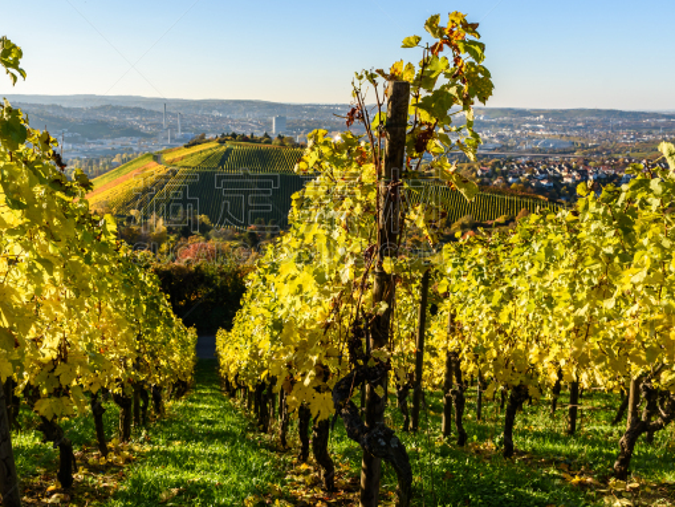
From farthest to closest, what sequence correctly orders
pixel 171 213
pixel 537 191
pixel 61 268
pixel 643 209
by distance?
pixel 171 213, pixel 537 191, pixel 643 209, pixel 61 268

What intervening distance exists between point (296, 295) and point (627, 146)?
298 feet

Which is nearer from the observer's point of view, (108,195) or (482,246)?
(482,246)

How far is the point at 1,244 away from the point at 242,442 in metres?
6.09

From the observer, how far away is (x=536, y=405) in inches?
501

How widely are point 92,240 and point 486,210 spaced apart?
6388cm

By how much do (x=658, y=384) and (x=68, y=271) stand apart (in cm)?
564

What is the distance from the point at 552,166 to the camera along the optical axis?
6532 cm

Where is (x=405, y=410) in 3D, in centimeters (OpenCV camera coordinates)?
(116, 277, 931)

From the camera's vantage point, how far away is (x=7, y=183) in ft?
8.78

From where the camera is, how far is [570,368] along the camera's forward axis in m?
6.14

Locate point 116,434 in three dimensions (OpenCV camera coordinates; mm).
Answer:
(-4421, 3585, 9841)

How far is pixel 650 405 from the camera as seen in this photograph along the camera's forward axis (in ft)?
22.9

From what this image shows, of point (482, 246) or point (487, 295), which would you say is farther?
point (482, 246)

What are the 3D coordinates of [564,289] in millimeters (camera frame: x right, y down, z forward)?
(2206, 343, 5239)

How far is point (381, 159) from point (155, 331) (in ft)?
22.6

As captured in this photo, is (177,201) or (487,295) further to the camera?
(177,201)

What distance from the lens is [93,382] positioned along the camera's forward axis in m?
5.24

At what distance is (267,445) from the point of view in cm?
866

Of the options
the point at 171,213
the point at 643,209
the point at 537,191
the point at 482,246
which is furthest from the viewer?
the point at 171,213

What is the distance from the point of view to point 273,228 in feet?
235

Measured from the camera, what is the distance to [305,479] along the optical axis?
581 centimetres

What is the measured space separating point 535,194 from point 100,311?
62291 millimetres
